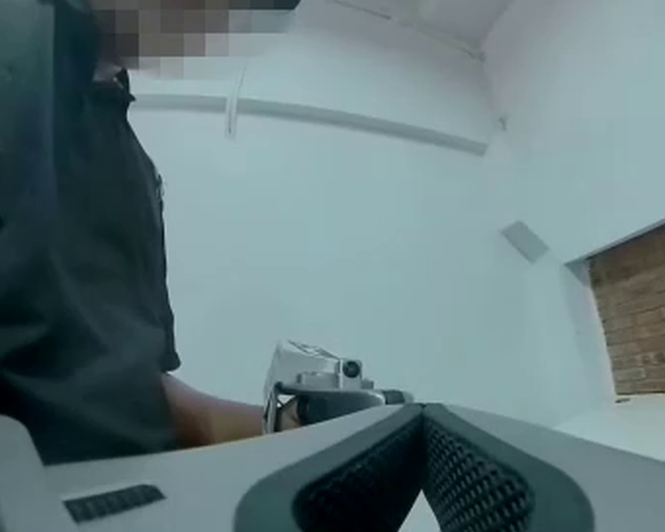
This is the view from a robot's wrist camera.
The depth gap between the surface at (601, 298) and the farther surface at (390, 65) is 22in.
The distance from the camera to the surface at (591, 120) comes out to 36in.
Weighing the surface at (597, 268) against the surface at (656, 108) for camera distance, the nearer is the surface at (656, 108).
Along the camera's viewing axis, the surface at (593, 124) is 35in out.
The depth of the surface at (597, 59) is 32in.
